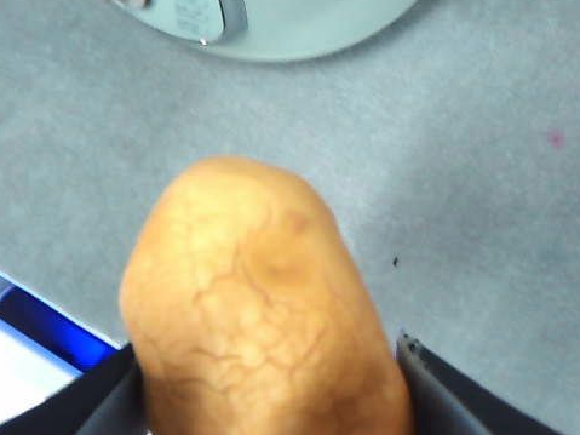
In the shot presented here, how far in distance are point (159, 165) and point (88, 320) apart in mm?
104

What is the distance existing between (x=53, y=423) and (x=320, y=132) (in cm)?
28.9

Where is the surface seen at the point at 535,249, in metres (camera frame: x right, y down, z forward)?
(0.156, 0.020, 0.348)

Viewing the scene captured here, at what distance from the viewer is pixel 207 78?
1.165ft

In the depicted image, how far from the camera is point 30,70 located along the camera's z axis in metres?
0.349

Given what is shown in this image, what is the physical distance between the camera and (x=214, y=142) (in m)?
0.348

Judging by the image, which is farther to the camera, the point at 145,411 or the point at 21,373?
the point at 21,373

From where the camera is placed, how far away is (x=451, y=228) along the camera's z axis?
13.69 inches

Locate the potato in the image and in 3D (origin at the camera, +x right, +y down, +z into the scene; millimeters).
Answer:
(264, 351), at (-4, 22, 89)

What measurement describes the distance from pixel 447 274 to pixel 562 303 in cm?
7.4

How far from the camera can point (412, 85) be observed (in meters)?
0.363

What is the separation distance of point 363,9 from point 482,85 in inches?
4.36

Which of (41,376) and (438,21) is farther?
(438,21)

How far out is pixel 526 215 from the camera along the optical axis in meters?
0.352

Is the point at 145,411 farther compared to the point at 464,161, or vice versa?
the point at 464,161

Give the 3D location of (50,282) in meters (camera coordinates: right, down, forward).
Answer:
(-0.144, 0.039, 0.327)

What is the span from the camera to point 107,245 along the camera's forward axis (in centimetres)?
33.3

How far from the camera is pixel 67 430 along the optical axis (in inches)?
3.27
